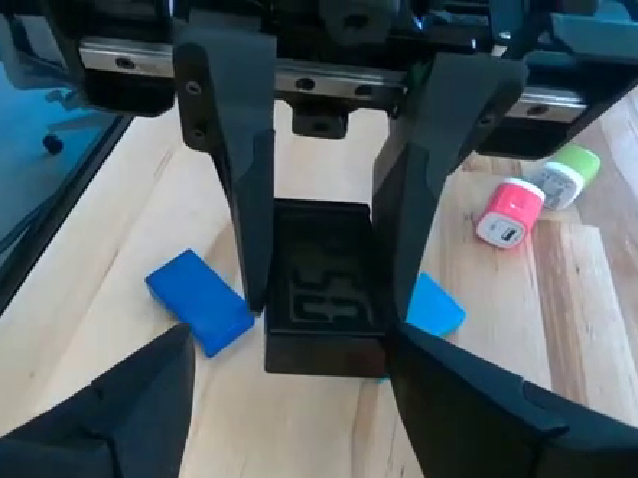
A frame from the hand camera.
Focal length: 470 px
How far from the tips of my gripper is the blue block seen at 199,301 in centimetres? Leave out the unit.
16.3
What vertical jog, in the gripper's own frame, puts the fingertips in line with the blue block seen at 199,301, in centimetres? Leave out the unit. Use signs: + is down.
6.0
